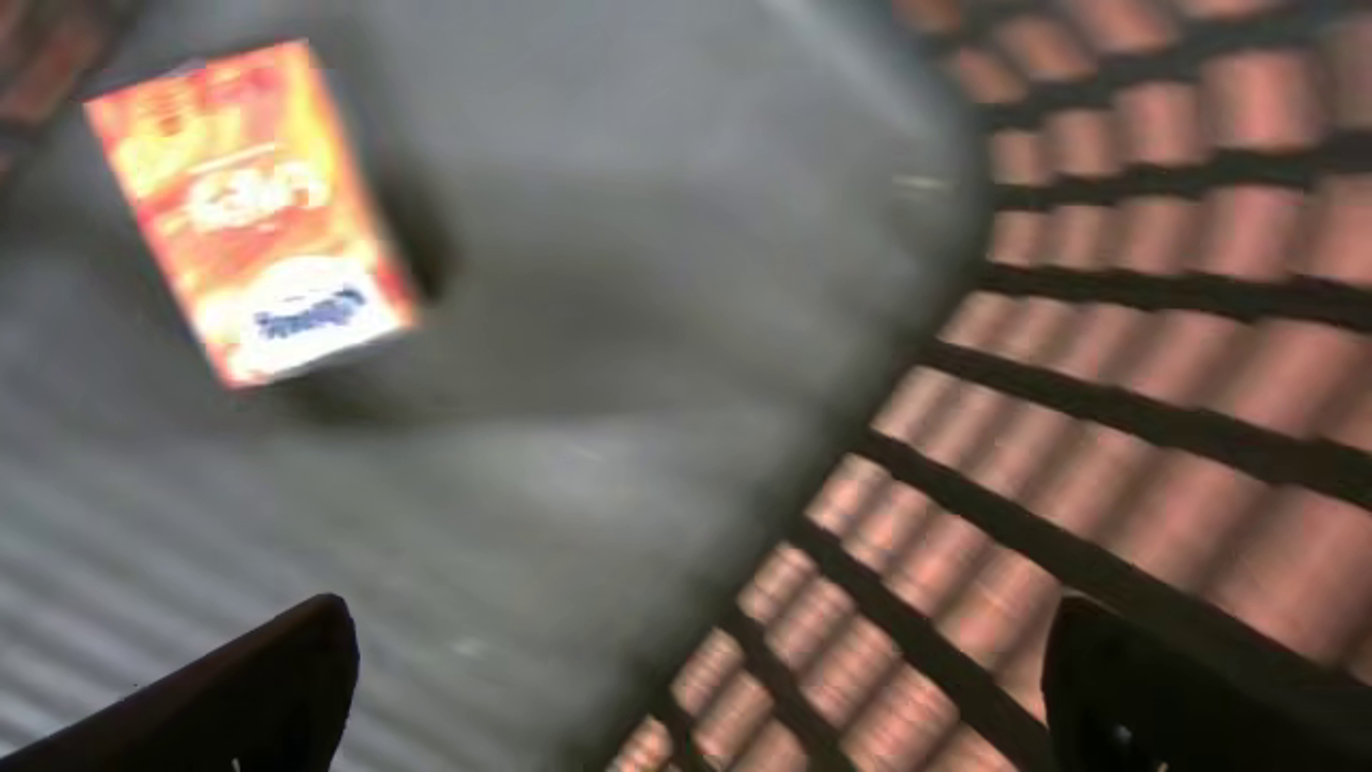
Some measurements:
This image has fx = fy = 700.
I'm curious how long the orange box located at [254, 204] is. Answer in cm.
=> 7.4 centimetres
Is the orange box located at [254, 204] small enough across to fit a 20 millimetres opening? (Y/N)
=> N
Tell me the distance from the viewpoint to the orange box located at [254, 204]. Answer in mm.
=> 169 millimetres
